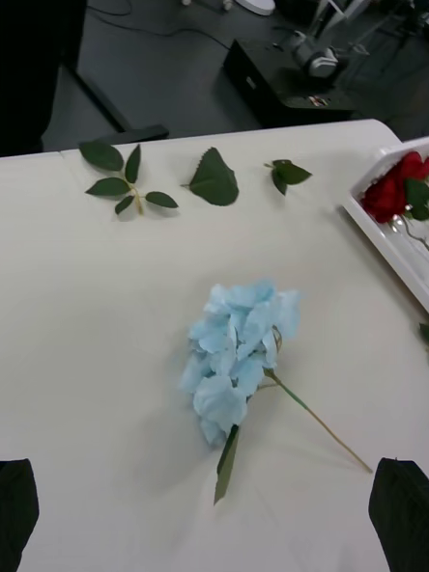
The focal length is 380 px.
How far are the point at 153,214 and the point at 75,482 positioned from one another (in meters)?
0.331

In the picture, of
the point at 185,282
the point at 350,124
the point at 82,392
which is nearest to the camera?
the point at 82,392

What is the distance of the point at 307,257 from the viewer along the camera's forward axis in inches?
24.06

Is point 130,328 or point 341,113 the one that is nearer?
point 130,328

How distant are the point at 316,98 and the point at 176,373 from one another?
2.366 metres

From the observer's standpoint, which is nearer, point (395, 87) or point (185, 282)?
point (185, 282)

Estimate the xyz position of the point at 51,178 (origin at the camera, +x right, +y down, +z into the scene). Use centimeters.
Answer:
(-20.5, -13.6, 47.0)

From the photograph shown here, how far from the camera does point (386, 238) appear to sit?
0.664 metres

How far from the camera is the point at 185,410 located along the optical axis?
40.0cm

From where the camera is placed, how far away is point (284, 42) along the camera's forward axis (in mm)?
2594

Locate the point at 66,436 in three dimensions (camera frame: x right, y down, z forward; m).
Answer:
(-0.135, 0.137, 0.340)

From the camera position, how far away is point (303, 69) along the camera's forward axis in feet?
7.532

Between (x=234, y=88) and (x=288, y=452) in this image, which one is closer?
(x=288, y=452)

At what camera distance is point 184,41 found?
91.81 inches

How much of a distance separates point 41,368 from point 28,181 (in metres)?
0.236

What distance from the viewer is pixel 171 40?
226.8 centimetres

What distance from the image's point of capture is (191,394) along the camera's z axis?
411mm

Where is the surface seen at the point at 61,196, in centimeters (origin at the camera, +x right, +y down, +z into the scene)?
(-19.0, -11.2, 46.4)

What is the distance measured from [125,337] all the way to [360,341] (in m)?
0.353

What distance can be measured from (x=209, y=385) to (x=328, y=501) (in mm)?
209

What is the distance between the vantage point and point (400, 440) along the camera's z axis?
0.508 metres

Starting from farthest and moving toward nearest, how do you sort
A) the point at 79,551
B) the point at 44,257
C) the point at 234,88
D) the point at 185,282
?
the point at 234,88 > the point at 185,282 > the point at 44,257 > the point at 79,551

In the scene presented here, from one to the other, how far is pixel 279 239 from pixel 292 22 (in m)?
3.534
